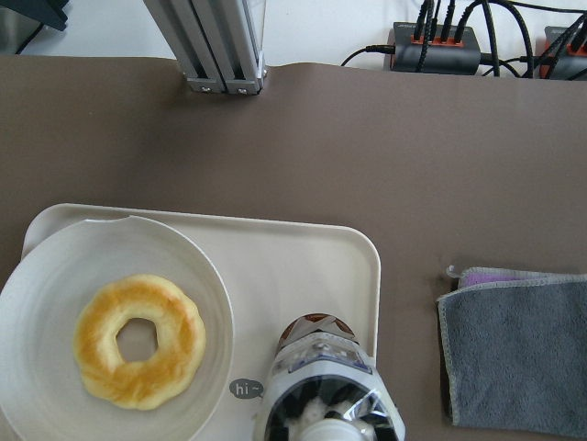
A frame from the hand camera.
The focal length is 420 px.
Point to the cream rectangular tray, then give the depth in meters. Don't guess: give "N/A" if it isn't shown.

<302, 265>, 0.37 meters

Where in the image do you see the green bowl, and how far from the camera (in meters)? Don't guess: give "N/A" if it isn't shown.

N/A

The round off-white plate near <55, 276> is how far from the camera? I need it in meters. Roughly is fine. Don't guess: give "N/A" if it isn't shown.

0.36 meters.

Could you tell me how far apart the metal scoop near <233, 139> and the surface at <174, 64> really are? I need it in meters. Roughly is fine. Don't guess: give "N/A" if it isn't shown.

N/A

